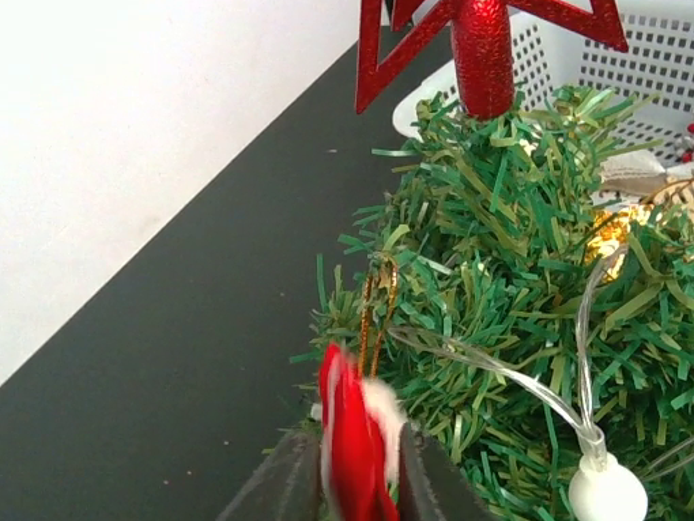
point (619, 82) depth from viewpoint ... 542 millimeters
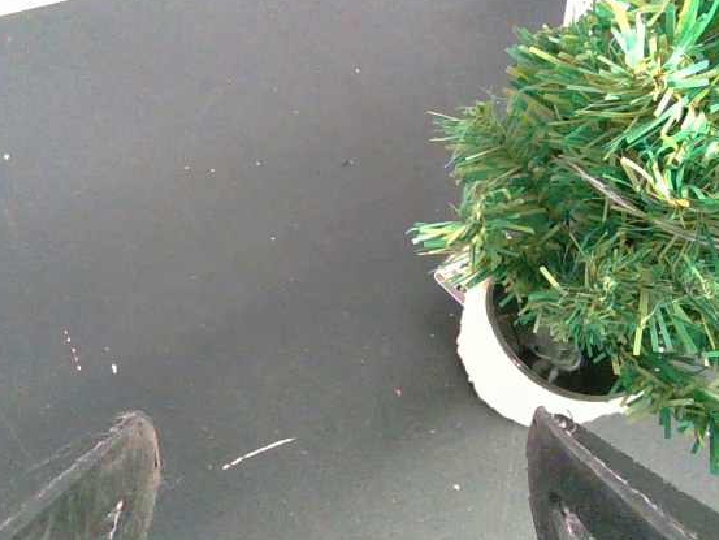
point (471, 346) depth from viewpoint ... 306 millimeters
